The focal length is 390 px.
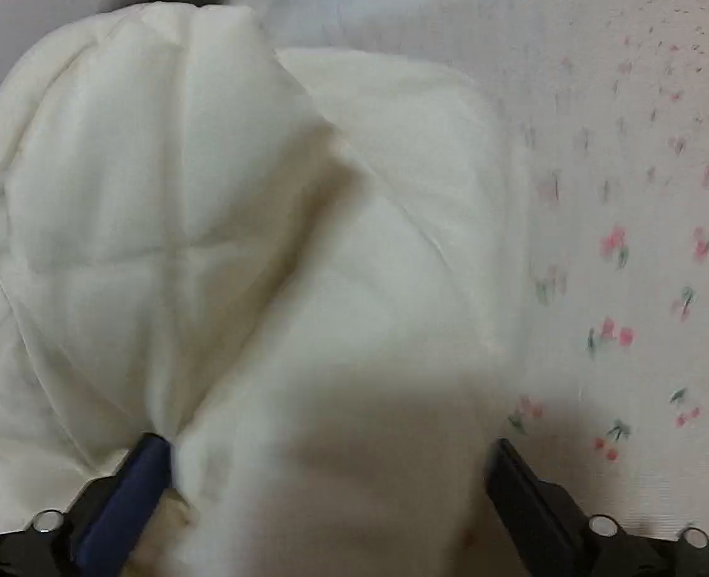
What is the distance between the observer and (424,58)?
31.7 centimetres

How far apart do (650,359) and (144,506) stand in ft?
0.543

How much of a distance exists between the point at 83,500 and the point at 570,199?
200mm

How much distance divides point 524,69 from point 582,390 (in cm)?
21.4

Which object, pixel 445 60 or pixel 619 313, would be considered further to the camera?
pixel 445 60

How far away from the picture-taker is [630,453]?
0.295ft

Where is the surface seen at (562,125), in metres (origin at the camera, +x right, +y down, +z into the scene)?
(0.109, -0.087, 0.167)

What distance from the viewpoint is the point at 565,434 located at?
4.12 inches

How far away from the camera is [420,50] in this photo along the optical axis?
0.330 metres

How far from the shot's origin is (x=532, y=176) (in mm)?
162

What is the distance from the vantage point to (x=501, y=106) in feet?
0.663

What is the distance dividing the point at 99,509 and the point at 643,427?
0.156 meters

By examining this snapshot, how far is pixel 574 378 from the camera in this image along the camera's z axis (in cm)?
11.3

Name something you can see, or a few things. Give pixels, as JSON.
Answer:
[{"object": "cherry-print bedsheet", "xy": [705, 302]}]

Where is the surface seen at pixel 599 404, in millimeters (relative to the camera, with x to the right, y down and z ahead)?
(82, 35, 104)

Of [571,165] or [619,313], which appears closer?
[619,313]

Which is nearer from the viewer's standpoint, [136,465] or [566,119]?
[136,465]

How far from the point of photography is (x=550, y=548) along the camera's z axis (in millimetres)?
63
